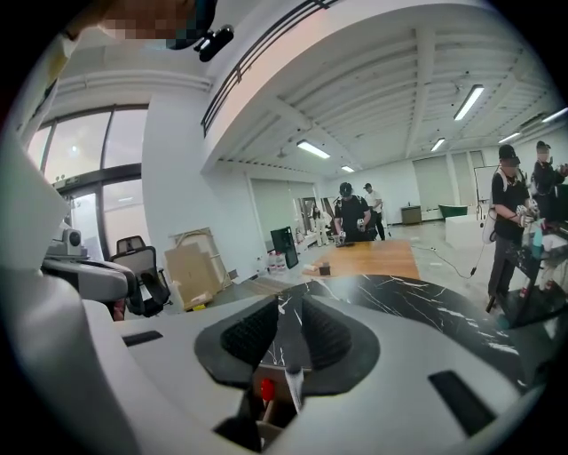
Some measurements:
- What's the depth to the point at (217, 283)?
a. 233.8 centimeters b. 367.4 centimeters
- a
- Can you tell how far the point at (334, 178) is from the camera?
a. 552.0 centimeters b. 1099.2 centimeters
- a
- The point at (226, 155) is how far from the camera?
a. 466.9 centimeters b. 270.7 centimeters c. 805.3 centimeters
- b
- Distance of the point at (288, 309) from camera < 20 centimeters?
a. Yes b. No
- b
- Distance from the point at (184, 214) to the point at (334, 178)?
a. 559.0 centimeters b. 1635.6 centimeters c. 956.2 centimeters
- a
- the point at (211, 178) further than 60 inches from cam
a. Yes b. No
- a
